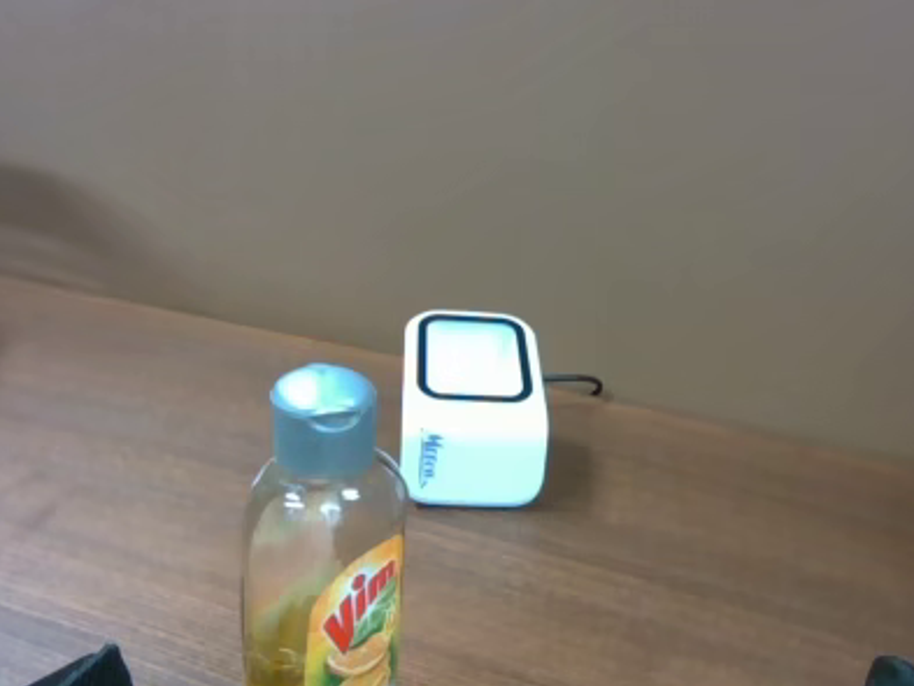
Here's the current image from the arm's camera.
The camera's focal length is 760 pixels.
Based on the image, is the white barcode scanner more than 4.4 cm across?
Answer: Yes.
To bring the bottle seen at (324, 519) to the white barcode scanner, should the robot move it toward the left or the right side of the image?
Answer: Right.
Which way does the white barcode scanner need to move relative to the camera to reach the bottle, farther or closer?
Answer: Closer.
